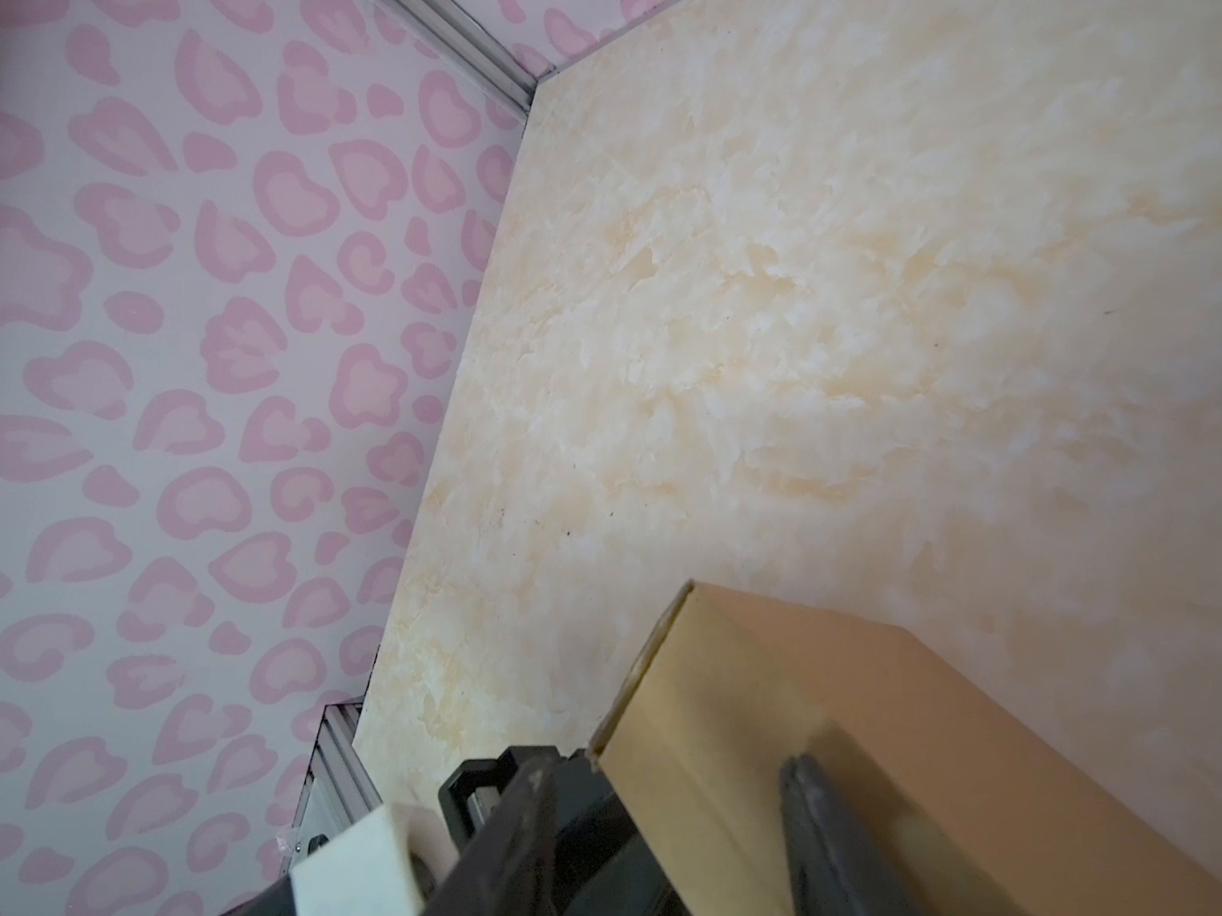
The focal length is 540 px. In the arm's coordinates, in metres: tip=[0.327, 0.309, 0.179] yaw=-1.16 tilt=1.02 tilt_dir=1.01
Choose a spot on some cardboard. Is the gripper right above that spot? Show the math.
Cardboard: at (710, 745)
Going straight down, the gripper lands at: (727, 774)
Offset right in the picture ~ -0.004 m
Offset up in the picture ~ 0.004 m
Picture right, in the arm's axes = (cos(yaw), sin(yaw)) = (cos(-1.16), sin(-1.16)) = (0.399, -0.917)
Picture up, in the arm's axes = (-sin(yaw), cos(yaw)) = (0.917, 0.399)
Move = offset right * picture right + offset up * picture up = -0.004 * (0.399, -0.917) + 0.004 * (0.917, 0.399) = (0.002, 0.005) m
Goal = tip + move = (0.327, 0.309) + (0.002, 0.005) = (0.329, 0.314) m
Length of the move = sqrt(0.002**2 + 0.005**2) = 0.005 m
Lined up (within 0.02 m)? 0.005 < 0.02, so yes
